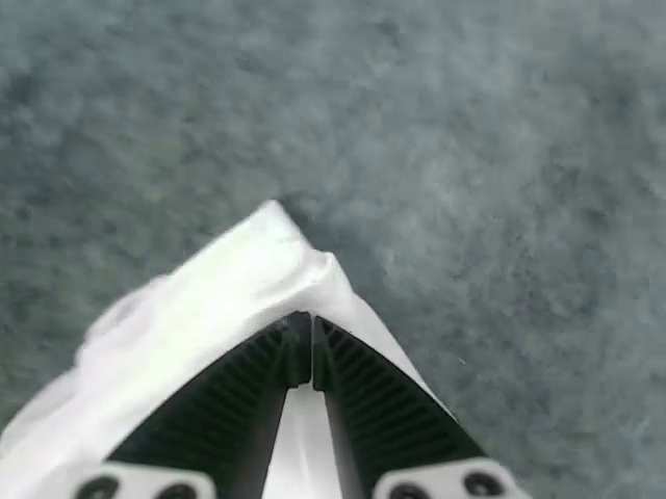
1. farther from camera: pixel (229, 413) or pixel (599, 151)?
Pixel (599, 151)
2. Of pixel (107, 205) and pixel (143, 461), which is a longer way from the camera?
Pixel (107, 205)
3. What's the depth of pixel (17, 351) in this frame (millimeters)? Spell it out.
One hundred thirty-four millimetres
4. Distance of pixel (209, 409) from camera < 70 millimetres?
No
5. How distant is pixel (143, 461) from pixel (599, 151) (millimeters)? Spell it out.
One hundred thirty-seven millimetres
6. does the camera sit more than 60 millimetres from pixel (571, 297)
Yes
7. In three-dimensional space, how far apart are pixel (17, 351) and pixel (209, 409) (millimeters)? Spell it out.
Seventy-nine millimetres
